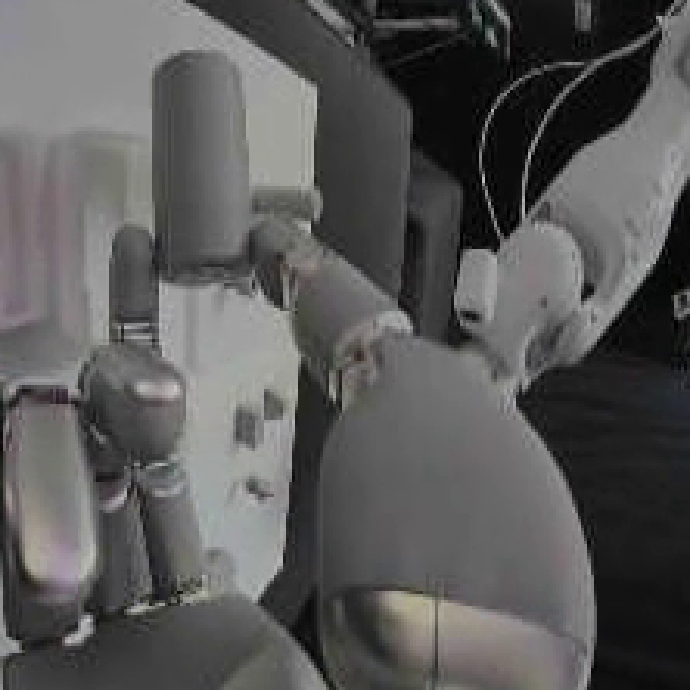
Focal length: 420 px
| the pale slot block located at (x=23, y=222) depth (from camera) (centimeters) | 11 |
| distance camera to the spot at pixel (x=271, y=51) (centimeters) | 27 |
| the spot at pixel (x=45, y=76) observed depth (centimeters) | 11 |
| the spot at pixel (x=464, y=119) depth (centimeters) | 270 |
| the spot at pixel (x=237, y=430) vs the spot at pixel (x=362, y=132) farther | spot at pixel (x=362, y=132) |
| sensor-to-spot at pixel (x=430, y=66) distance (centimeters) | 269 |
